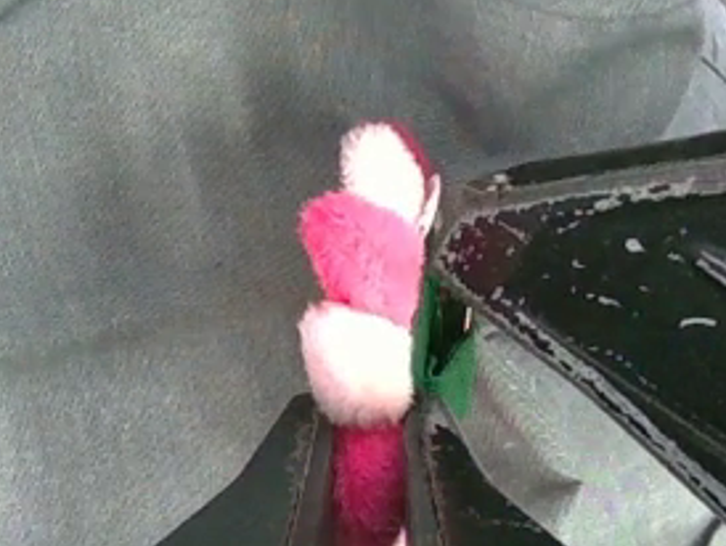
In this image, the depth of the brooch at pixel (364, 274) is roughly 12.6 cm.
By my estimate, point (194, 147) is 16.1 cm from the camera.
The camera sees point (703, 197) at a depth of 12.2 cm.
The scene depth at point (594, 3) is 15.1 cm.
Point (290, 202) sits 17.0 cm from the camera.
The picture puts point (690, 17) at a depth of 15.9 cm.
The estimated distance from point (594, 3) to the brooch at pixel (364, 274) is 5.7 cm.
Between point (88, 245) and point (623, 213), the nearer to the camera turns out to be point (623, 213).
